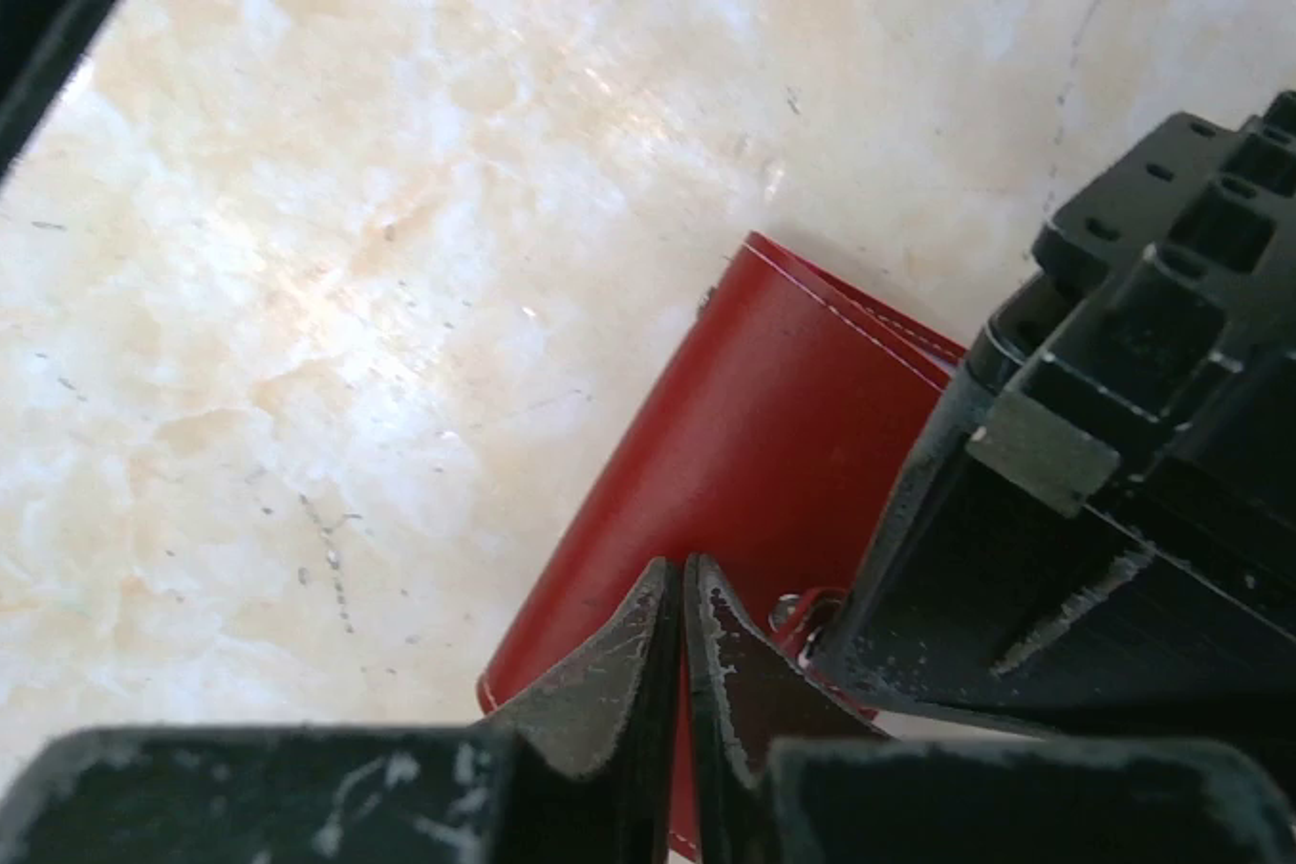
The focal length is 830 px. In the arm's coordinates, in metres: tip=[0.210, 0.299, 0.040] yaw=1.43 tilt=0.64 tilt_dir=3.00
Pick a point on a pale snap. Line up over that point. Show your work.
Pale snap: pixel (786, 616)
Going straight down, the gripper lands at: (684, 530)
Offset right in the picture ≈ 0.019 m
Offset up in the picture ≈ -0.006 m
Picture right, in the arm's axes = (cos(yaw), sin(yaw)) = (cos(1.43), sin(1.43)) = (0.140, 0.990)
Picture up, in the arm's axes = (-sin(yaw), cos(yaw)) = (-0.990, 0.140)
Move = offset right × picture right + offset up × picture up = 0.019 × (0.140, 0.990) + (-0.006) × (-0.990, 0.140) = (0.009, 0.018) m
Goal = tip + move = (0.210, 0.299) + (0.009, 0.018) = (0.219, 0.317) m
Length of the move = √(0.009² + 0.018²) = 0.02012 m
Lined up to begin with (within 0.02 m)? 0.02012 ≥ 0.02, so no
